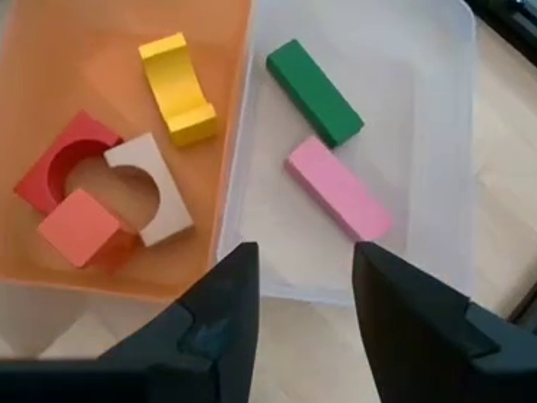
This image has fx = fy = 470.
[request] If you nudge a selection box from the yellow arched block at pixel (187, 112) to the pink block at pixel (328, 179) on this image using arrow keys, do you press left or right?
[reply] right
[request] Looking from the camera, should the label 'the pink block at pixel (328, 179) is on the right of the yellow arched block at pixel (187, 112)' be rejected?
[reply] no
